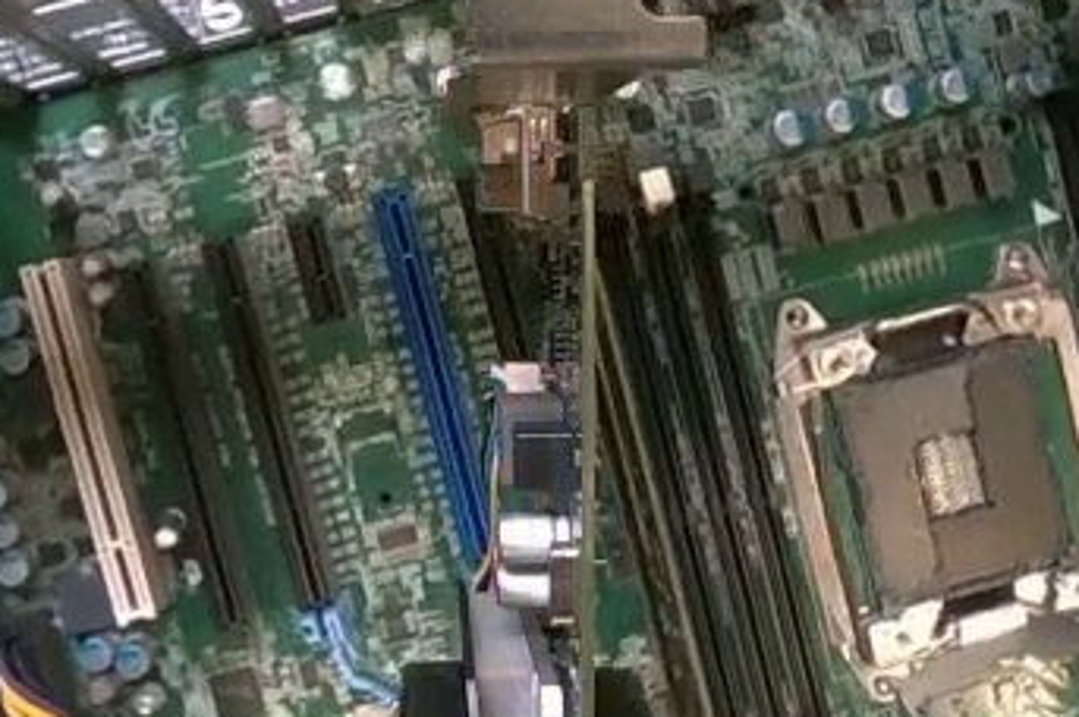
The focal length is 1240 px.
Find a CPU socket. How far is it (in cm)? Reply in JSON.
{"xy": [957, 520], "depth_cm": 29.9}
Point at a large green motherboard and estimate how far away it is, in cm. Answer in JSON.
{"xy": [876, 149], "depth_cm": 29.7}
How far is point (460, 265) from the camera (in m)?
0.296
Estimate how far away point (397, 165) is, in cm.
29.5
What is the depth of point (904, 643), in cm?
29.6
